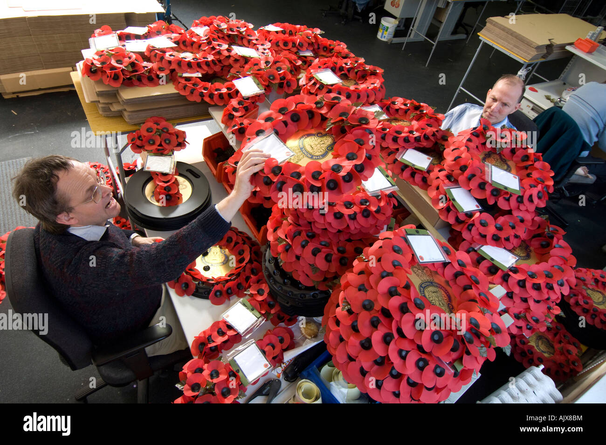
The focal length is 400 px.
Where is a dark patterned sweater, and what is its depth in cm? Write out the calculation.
Pixel: (119, 273)
Opposite edges: (52, 293), (226, 231)
Span in the image = √((226 − 52)² + (293 − 231)²) = 185 px
True span ≈ 43.5 cm
Distance from the camera = focal length × true span ÷ span in the image = 400 × 43.5 ÷ 185 = 94.1 cm
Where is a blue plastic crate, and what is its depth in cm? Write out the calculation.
Pixel: (317, 377)
Opposite edges: (315, 359), (327, 402)
Span in the image = √((327 − 315)² + (402 − 359)²) = 45 px
True span ≈ 12.1 cm
Distance from the camera = focal length × true span ÷ span in the image = 400 × 12.1 ÷ 45 = 107.6 cm
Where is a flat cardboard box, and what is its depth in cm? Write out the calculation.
Pixel: (420, 204)
Opposite edges: (396, 178), (442, 227)
Span in the image = √((442 − 396)² + (227 − 178)²) = 67 px
True span ≈ 20.2 cm
Distance from the camera = focal length × true span ÷ span in the image = 400 × 20.2 ÷ 67 = 120.6 cm
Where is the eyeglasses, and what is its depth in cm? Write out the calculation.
Pixel: (95, 191)
Opposite edges: (62, 212), (105, 176)
Span in the image = √((105 − 62)² + (212 − 176)²) = 56 px
True span ≈ 13.5 cm
Distance from the camera = focal length × true span ÷ span in the image = 400 × 13.5 ÷ 56 = 96.4 cm
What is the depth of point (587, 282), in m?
1.612
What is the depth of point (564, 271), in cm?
107.5
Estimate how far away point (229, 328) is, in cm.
109.4
